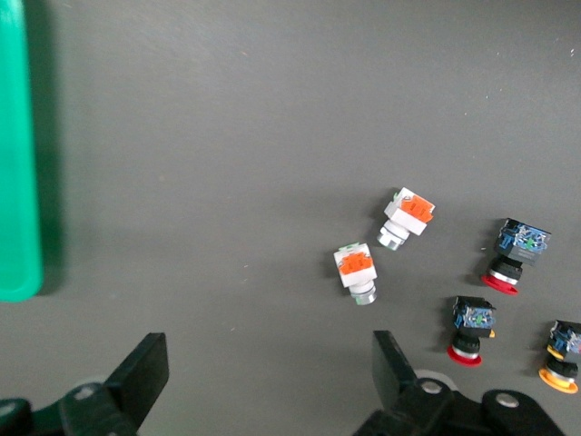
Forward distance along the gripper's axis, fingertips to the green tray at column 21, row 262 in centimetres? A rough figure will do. Around 24cm.
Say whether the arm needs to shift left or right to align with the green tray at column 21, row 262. Left.
